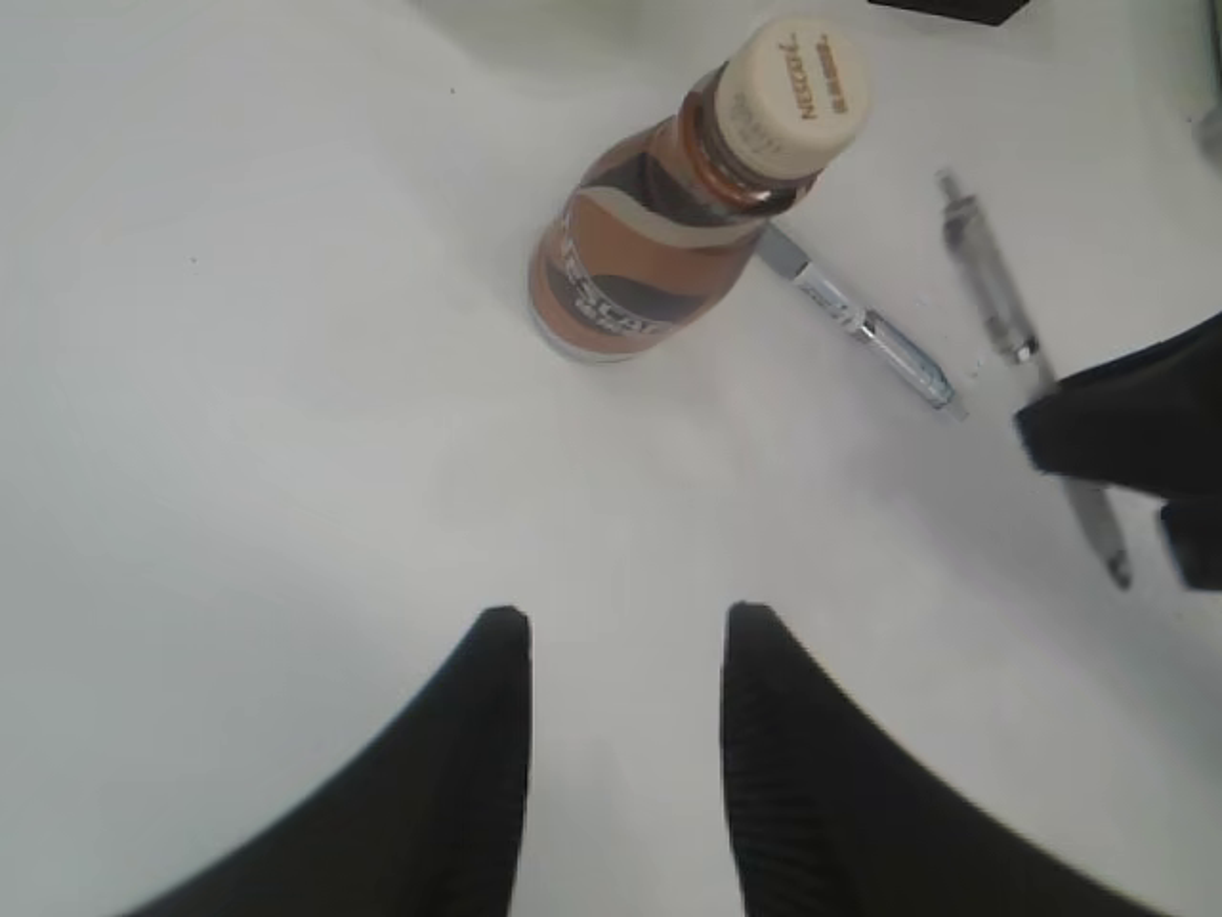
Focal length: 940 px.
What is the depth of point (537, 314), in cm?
34.2
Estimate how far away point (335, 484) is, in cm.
31.8
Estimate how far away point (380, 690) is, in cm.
31.3
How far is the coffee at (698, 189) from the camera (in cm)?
25.4
